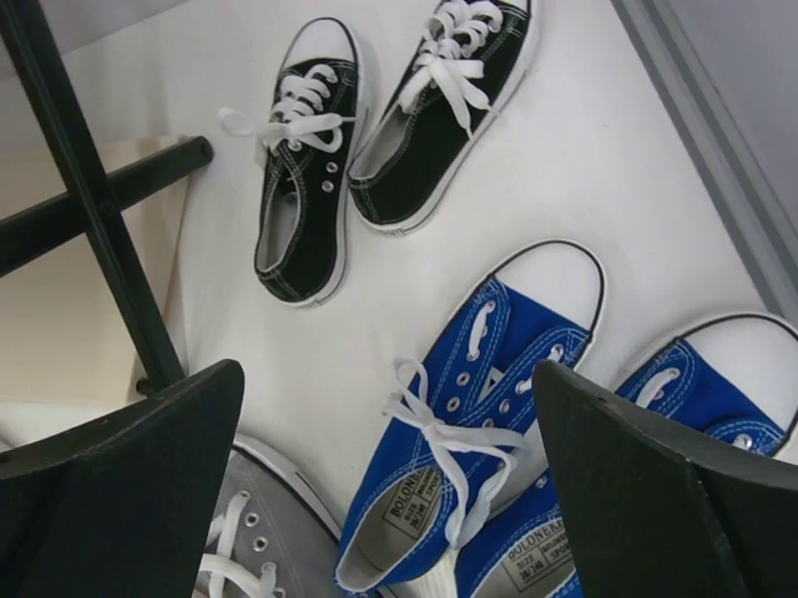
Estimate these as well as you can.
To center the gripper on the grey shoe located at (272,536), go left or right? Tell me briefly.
The grey shoe located at (272,536)? left.

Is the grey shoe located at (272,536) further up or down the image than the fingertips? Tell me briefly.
The grey shoe located at (272,536) is further down in the image.

